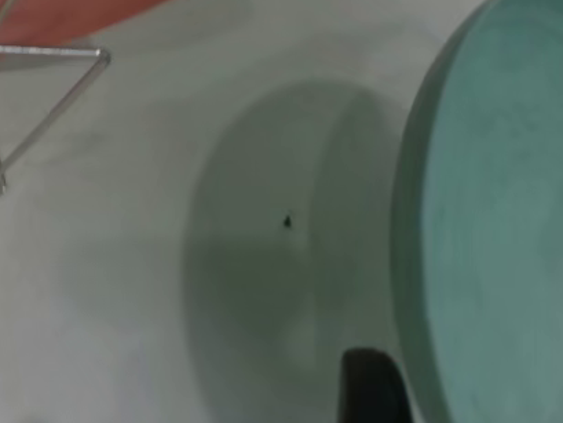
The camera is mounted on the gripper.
What's the depth of the surface at (x=427, y=64) in this frame?
roughly 0.427 m

how far away is the surface at (x=81, y=112) from the camera in this shot
roughly 0.293 m

What distance is the surface at (x=94, y=10) from the camera at?
roughly 0.271 m

